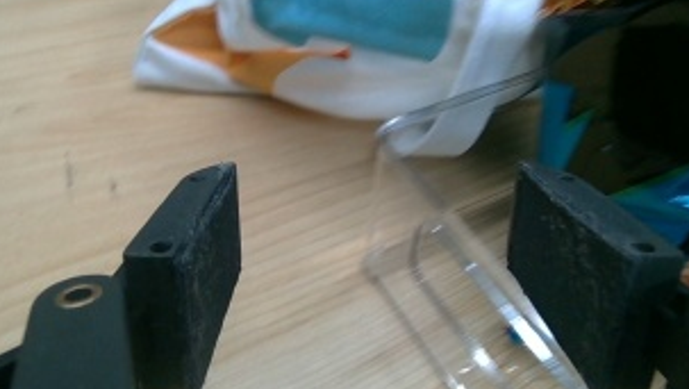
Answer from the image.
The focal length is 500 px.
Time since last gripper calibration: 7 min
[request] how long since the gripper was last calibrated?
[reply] 7 min
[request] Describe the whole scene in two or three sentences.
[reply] Two black gripper jaws are open over a light wood-grain surface, with a clear plastic container between and behind them. A white item with orange and teal areas lies at the top, and there are dark and blue shiny things on the right. The image is a bit blurry.
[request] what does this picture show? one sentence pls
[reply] A wrist-camera view of an open black gripper near a clear plastic container on a light wood surface, with a white, orange and teal item behind it.
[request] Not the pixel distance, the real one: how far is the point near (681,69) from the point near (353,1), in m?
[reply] 0.122
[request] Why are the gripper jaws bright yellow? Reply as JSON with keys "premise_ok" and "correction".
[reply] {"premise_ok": false, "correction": "The gripper jaws are black, not yellow."}
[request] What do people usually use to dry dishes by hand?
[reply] A dish towel
